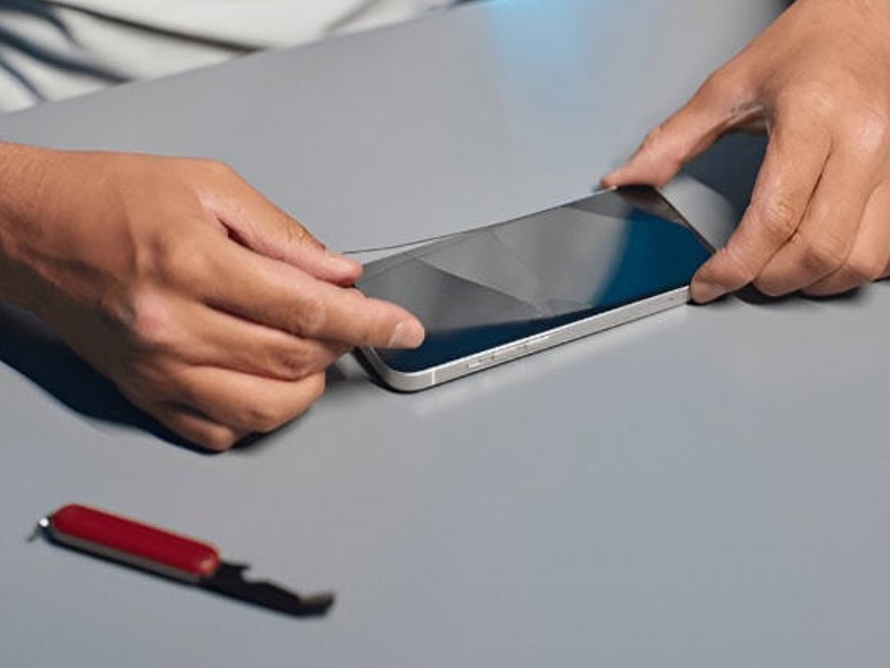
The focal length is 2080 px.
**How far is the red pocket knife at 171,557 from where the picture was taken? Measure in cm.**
72.8

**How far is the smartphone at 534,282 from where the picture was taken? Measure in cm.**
82.7

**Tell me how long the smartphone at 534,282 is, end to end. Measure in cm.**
14.2

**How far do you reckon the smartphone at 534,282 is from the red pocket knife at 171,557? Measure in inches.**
7.4

